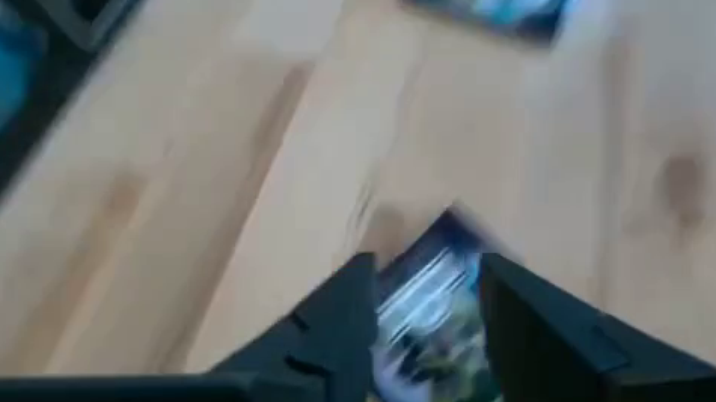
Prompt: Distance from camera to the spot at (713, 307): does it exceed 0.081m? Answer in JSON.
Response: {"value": true}

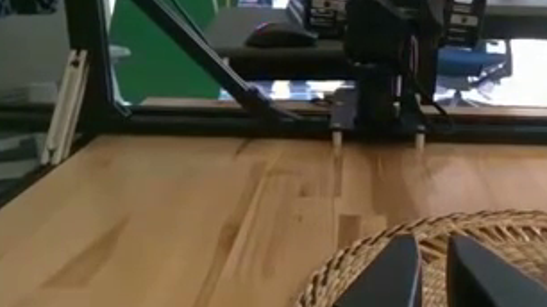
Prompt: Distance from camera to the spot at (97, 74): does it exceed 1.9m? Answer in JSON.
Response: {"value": false}

